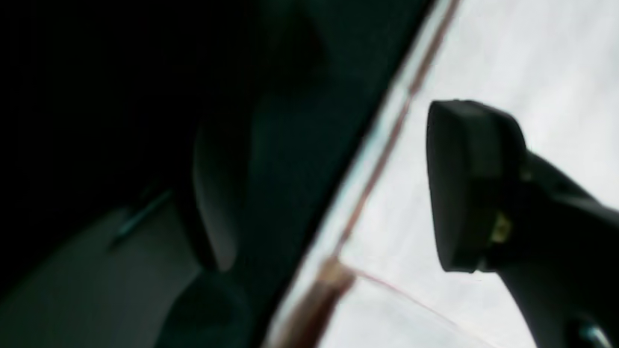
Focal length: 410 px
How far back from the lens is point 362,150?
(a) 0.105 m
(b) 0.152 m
(b)
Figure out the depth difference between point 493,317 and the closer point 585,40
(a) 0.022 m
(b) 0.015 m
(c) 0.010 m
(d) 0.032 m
(d)
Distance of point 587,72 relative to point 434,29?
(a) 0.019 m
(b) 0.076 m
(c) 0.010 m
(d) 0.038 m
(b)
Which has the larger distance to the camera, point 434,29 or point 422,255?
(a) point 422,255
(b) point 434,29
(a)
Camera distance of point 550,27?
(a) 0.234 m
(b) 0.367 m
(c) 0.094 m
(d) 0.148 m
(d)
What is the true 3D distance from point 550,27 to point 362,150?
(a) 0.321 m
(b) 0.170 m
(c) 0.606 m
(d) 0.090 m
(d)
